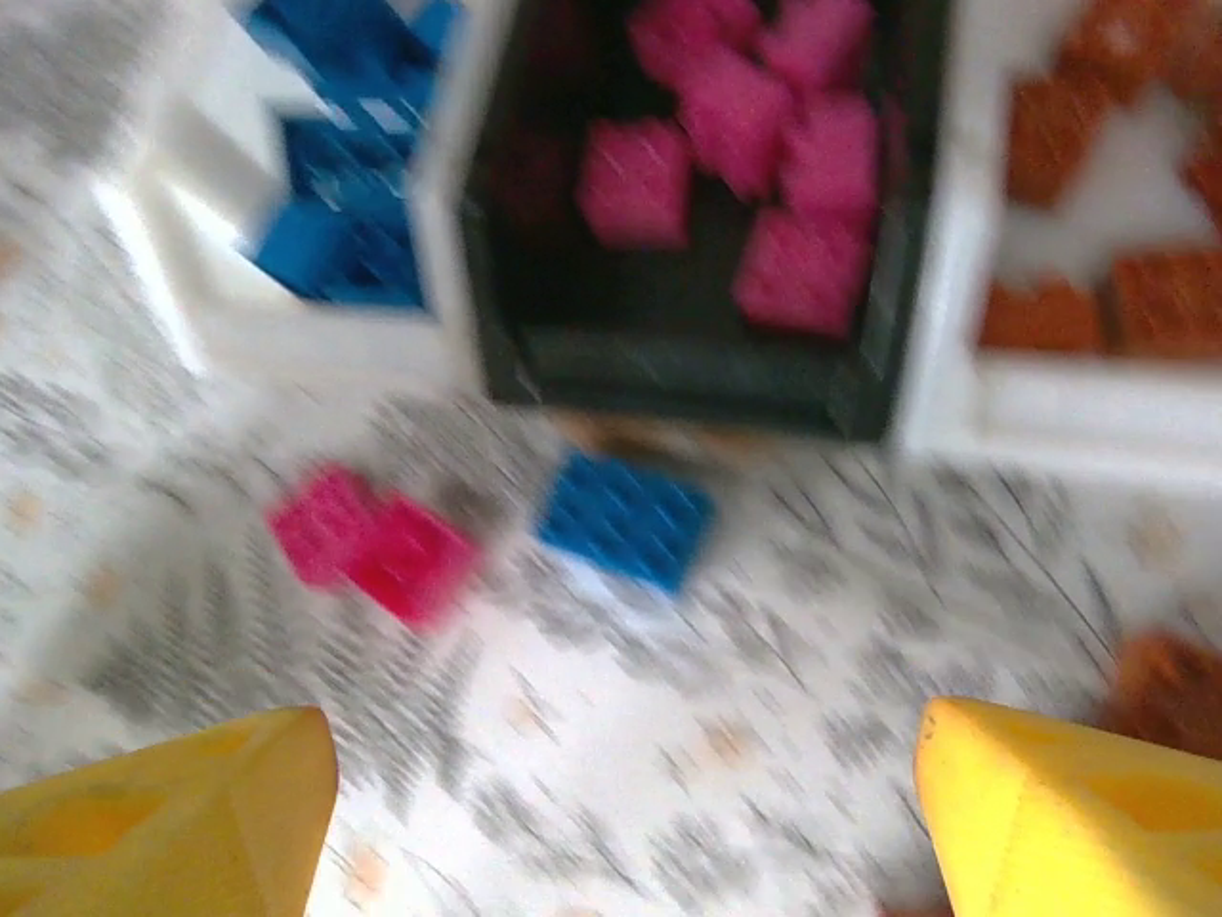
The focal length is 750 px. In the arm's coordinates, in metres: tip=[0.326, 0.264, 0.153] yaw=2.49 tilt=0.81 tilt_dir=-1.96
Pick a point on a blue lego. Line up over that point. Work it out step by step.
Blue lego: at (631, 520)
Going straight down, the gripper lands at: (743, 729)
Offset right in the picture ≈ -0.026 m
Offset up in the picture ≈ 0.058 m
Picture right, in the arm's axes = (cos(yaw), sin(yaw)) = (cos(2.49), sin(2.49)) = (-0.795, 0.606)
Picture up, in the arm's axes = (-sin(yaw), cos(yaw)) = (-0.606, -0.795)
Move = offset right × picture right + offset up × picture up = -0.026 × (-0.795, 0.606) + 0.058 × (-0.606, -0.795) = (-0.014, -0.062) m
New position = tip + move = (0.326, 0.264) + (-0.014, -0.062) = (0.312, 0.202) m
Length of the move = √((-0.014)² + (-0.062)²) = 0.064 m
Lined up already (within 0.02 m)? 0.064 ≥ 0.02, so no
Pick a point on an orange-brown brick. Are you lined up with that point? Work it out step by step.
Orange-brown brick: at (1058, 113)
Going straight down, the gripper lands at: (743, 729)
Offset right in the picture ≈ 0.108 m
Offset up in the picture ≈ 0.170 m
Picture right, in the arm's axes = (cos(yaw), sin(yaw)) = (cos(2.49), sin(2.49)) = (-0.795, 0.606)
Picture up, in the arm's axes = (-sin(yaw), cos(yaw)) = (-0.606, -0.795)
Move = offset right × picture right + offset up × picture up = 0.108 × (-0.795, 0.606) + 0.170 × (-0.606, -0.795) = (-0.189, -0.070) m
New position = tip + move = (0.326, 0.264) + (-0.189, -0.070) = (0.137, 0.194) m
Length of the move = √((-0.189)² + (-0.070)²) = 0.202 m
Lined up (within 0.02 m)? 0.202 ≥ 0.02, so no
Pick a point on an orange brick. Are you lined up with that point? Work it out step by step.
Orange brick: at (1169, 291)
Going straight down, the gripper lands at: (743, 729)
Offset right in the picture ≈ 0.124 m
Offset up in the picture ≈ 0.108 m
Picture right, in the arm's axes = (cos(yaw), sin(yaw)) = (cos(2.49), sin(2.49)) = (-0.795, 0.606)
Picture up, in the arm's axes = (-sin(yaw), cos(yaw)) = (-0.606, -0.795)
Move = offset right × picture right + offset up × picture up = 0.124 × (-0.795, 0.606) + 0.108 × (-0.606, -0.795) = (-0.164, -0.011) m
New position = tip + move = (0.326, 0.264) + (-0.164, -0.011) = (0.162, 0.253) m
Length of the move = √((-0.164)² + (-0.011)²) = 0.164 m
Lined up (within 0.02 m)? 0.164 ≥ 0.02, so no
